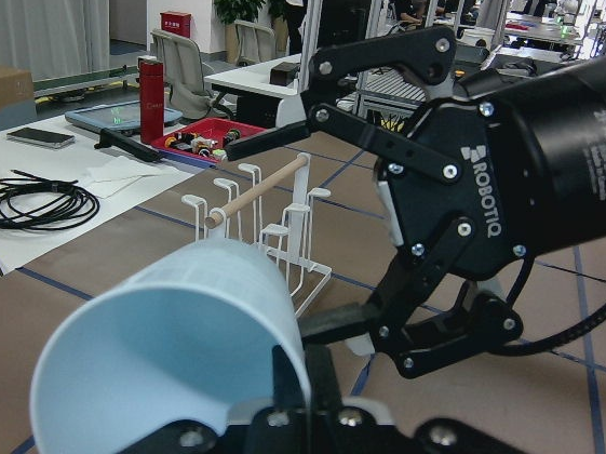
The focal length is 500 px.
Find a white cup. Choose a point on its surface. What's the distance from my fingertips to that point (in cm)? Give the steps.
Where the fingertips would meet: at (308, 376), depth ≈ 16.0 cm
White cup: at (174, 345), depth ≈ 19.9 cm
Forward = object depth - fingertip depth = 19.9 - 16.0 = 3.9 cm
Right of the fingertips ≈ -5.0 cm
Down from the fingertips ≈ 0.2 cm
Straight-line distance = √(forward² + right² + down²) = √(3.9² + (-5.0)² + 0.2²) = 6.3 cm
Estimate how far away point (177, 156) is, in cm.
126.2
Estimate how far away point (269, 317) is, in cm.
14.1
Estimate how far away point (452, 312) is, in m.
0.237
